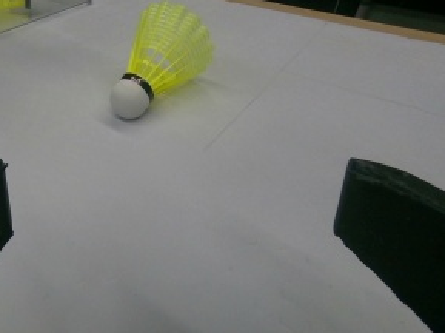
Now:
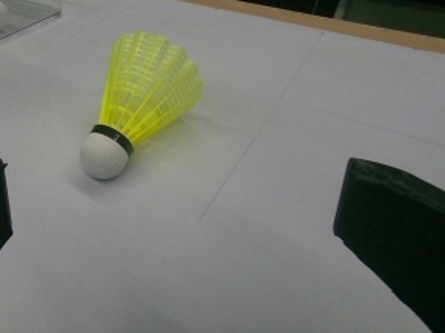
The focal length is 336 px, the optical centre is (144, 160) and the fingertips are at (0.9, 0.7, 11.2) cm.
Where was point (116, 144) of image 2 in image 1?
[140, 88]
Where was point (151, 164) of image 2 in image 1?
[167, 110]
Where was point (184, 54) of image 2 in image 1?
[198, 21]
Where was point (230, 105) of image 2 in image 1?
[237, 73]
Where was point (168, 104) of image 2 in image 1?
[184, 61]
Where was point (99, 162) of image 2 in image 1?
[125, 101]
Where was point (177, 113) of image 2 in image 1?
[191, 70]
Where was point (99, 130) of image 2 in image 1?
[127, 77]
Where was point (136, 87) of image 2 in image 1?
[158, 45]
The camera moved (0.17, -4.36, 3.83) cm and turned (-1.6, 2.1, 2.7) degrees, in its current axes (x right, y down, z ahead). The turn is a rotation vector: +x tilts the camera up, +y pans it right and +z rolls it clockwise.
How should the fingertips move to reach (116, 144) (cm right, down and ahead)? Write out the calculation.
In image 1: (140, 88)
Lens distortion: small
With the camera's turn undone = (140, 88) rotated by (1.6, -2.1, -2.7) degrees = (124, 79)
Disparity in y = 79 - 144 = -65 px
Pixels from centre = 79 - 160 = -81 px
Depth = (focal length × move down - pixels from centre × move ahead) / disparity = (336 × (-4.36) - (-81) × 3.83) / (-65) = (-1464.96 - (-310.23)) / (-65) = -1154.73 / (-65) = 17.8 cm
Right of the camera = (x - centre x) × depth / focal length = (116 - 144) × 17.8 / 336 = -1.5 cm
Down from the camera = (y - centre y) × depth / focal length = (144 - 160) × 17.8 / 336 = -0.8 cm
Offset = (right, down, depth) - fingertips = (-1.5, -0.8, 17.8) - (0.9, 0.7, 11.2) = (-2.4, -1.5, 6.6) cm
Is that point where the fingertips would close? no
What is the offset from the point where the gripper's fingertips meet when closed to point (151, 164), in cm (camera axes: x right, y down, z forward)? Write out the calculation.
In image 1: (167, 110)
Lens distortion: small
With the camera's turn undone = (167, 110) rotated by (1.6, -2.1, -2.7) degrees = (152, 100)
Disparity in y = 100 - 164 = -64 px
Pixels from centre = 100 - 160 = -60 px
Depth = (focal length × move down - pixels from centre × move ahead) / disparity = (336 × (-4.36) - (-60) × 3.83) / (-64) = (-1464.96 - (-229.8)) / (-64) = -1235.16 / (-64) = 19.3 cm
Right of the camera = (x - centre x) × depth / focal length = (151 - 144) × 19.3 / 336 = 0.4 cm
Down from the camera = (y - centre y) × depth / focal length = (164 - 160) × 19.3 / 336 = 0.2 cm
Offset = (right, down, depth) - fingertips = (0.4, 0.2, 19.3) - (0.9, 0.7, 11.2) = (-0.5, -0.5, 8.1) cm
Is that point where the fingertips would close? no
